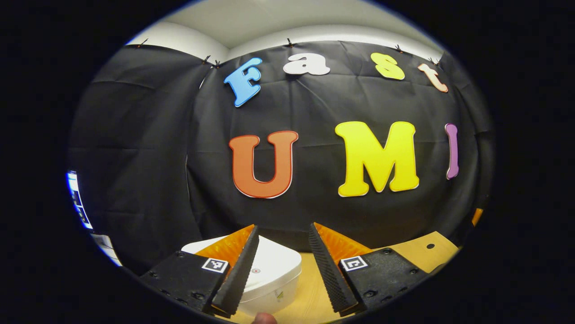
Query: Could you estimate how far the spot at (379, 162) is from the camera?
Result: 17.1 inches
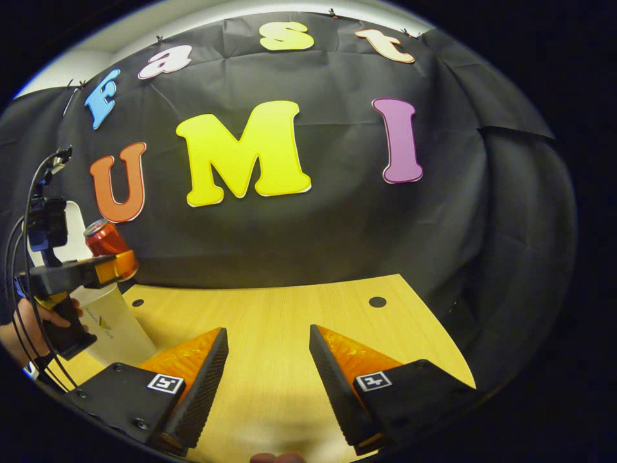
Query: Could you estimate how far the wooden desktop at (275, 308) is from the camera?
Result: 22.2 inches
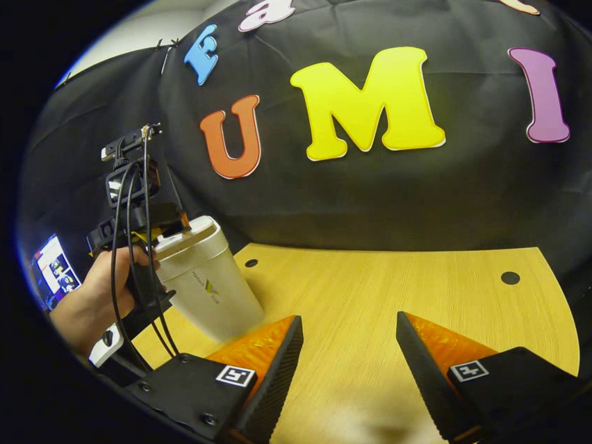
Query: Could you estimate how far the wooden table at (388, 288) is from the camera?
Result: 19.9 inches
